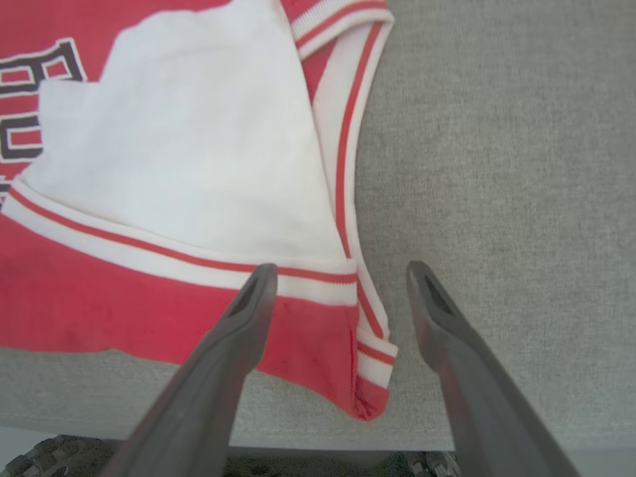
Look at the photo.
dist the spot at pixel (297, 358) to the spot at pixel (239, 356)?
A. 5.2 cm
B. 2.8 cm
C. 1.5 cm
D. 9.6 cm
A.
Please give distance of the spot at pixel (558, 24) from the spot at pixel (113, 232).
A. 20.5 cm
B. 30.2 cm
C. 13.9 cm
A.
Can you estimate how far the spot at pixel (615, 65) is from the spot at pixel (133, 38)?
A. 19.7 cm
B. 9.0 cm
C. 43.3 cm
A.
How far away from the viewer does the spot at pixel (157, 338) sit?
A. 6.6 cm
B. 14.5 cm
B.
